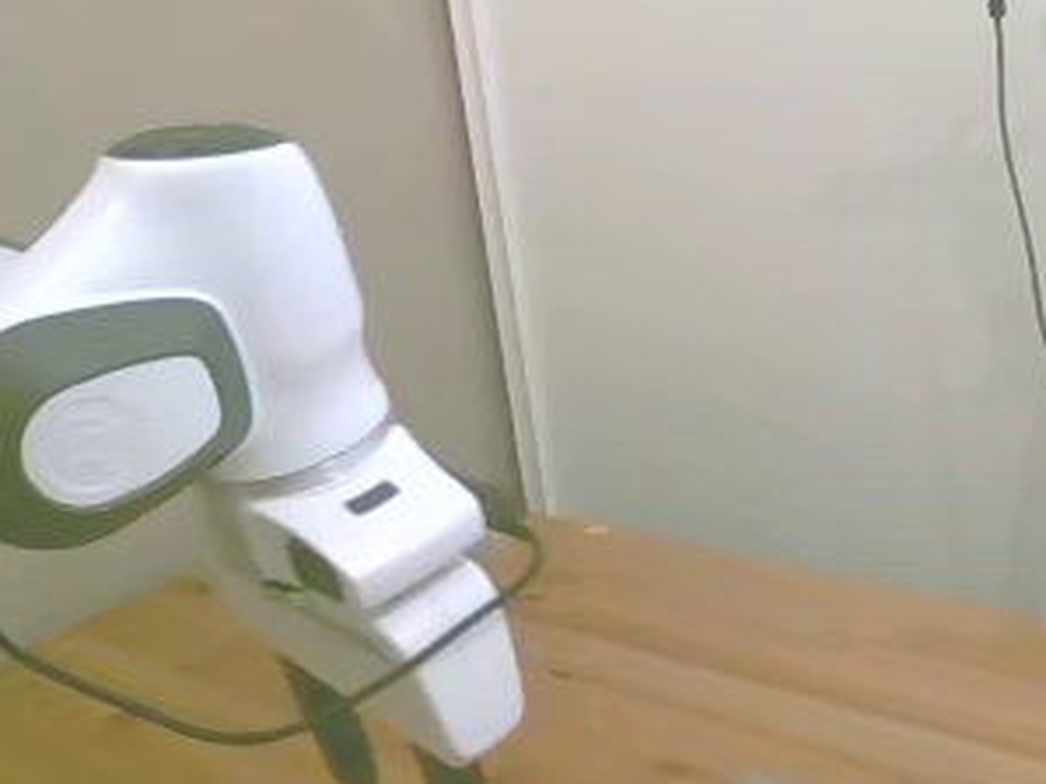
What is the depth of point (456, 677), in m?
0.534
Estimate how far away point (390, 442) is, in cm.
56.8
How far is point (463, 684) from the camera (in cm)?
53.7
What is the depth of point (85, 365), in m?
0.462
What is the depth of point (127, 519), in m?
0.488
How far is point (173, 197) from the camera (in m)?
0.495
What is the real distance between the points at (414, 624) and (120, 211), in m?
0.188
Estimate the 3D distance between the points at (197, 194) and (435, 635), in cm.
18.9
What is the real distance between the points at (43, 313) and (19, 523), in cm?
7.2
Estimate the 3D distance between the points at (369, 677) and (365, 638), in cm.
2.1
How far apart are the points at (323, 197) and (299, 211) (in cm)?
1.9
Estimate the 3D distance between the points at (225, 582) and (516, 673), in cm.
18.7
